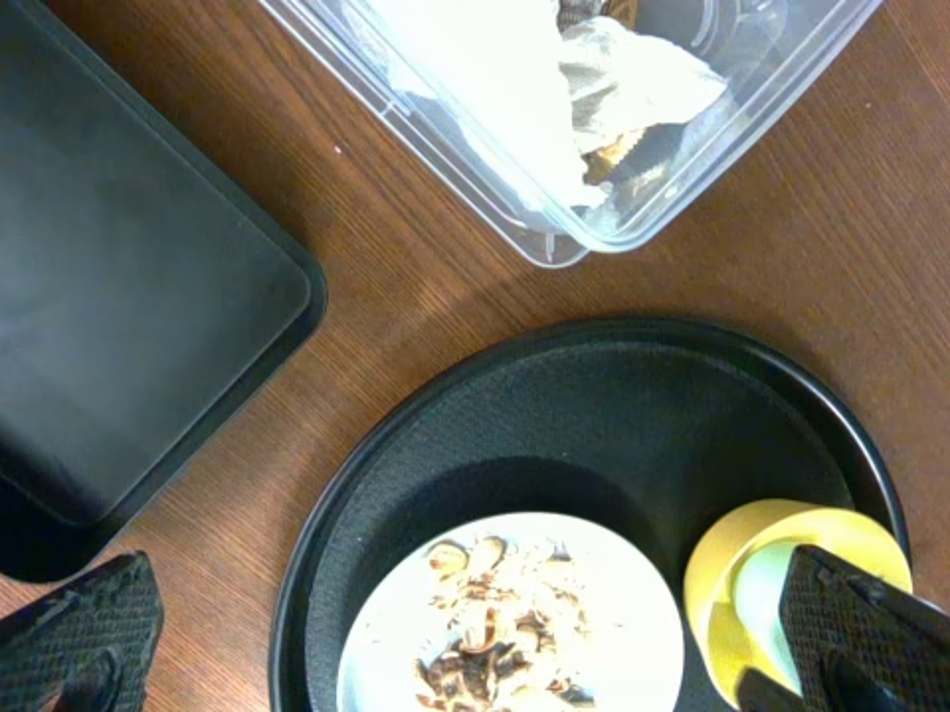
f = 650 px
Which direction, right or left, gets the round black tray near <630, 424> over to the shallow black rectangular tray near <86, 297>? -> Left
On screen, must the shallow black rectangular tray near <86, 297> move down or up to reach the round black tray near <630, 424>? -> Down
